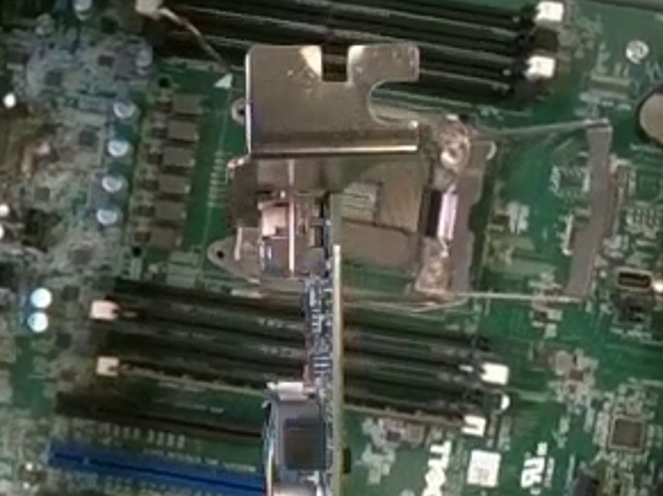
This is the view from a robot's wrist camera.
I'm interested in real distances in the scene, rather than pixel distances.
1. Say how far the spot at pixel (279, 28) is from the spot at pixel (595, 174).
~132 mm
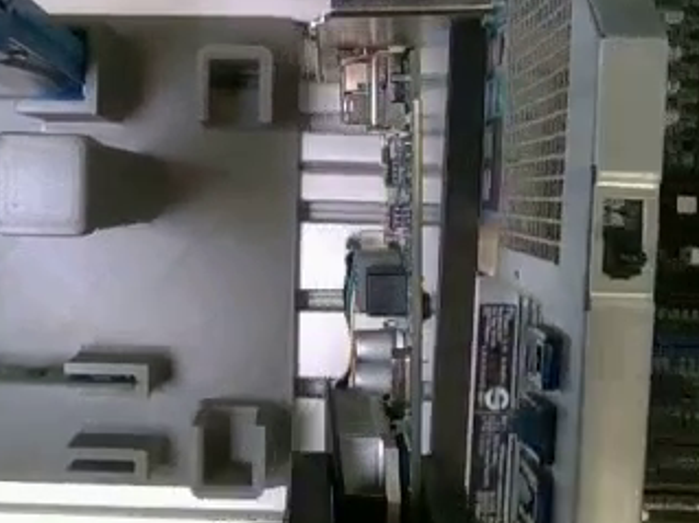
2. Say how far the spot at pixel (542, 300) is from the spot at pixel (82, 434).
~217 mm
